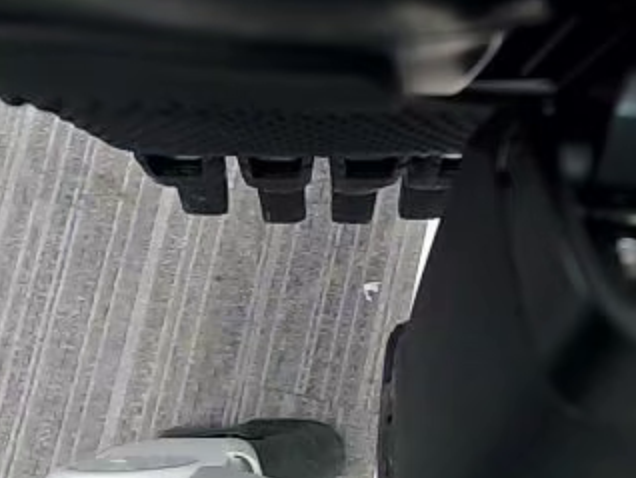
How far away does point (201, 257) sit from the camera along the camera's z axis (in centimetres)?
62.3

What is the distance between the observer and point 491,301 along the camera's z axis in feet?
0.175

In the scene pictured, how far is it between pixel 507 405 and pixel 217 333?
0.578 metres

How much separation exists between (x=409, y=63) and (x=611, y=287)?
0.024m

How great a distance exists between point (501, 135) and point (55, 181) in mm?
632

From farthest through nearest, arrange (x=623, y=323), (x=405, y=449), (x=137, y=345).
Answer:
(x=137, y=345), (x=405, y=449), (x=623, y=323)

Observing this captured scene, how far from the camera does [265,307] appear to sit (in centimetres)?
62.1

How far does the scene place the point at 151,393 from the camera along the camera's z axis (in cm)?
59.0

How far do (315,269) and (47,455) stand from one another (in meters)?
0.327

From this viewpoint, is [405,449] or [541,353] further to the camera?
[405,449]

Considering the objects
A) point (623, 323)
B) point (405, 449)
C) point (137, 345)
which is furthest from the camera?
point (137, 345)

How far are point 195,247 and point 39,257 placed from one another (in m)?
0.154

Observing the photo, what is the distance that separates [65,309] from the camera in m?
0.595

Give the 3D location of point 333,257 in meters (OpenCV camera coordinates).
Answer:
(0.016, 0.020, 0.641)

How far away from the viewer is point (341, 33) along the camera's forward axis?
0.049 m

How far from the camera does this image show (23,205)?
609 mm

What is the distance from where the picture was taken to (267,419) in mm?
601

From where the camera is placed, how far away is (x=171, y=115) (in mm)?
65

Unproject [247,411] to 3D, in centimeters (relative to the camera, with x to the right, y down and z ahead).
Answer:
(-7.3, 17.8, 59.9)

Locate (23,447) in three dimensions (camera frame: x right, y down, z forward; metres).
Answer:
(-0.290, 0.204, 0.565)

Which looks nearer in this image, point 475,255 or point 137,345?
point 475,255

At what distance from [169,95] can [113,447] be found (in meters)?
0.595

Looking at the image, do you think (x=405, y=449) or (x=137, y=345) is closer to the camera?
(x=405, y=449)
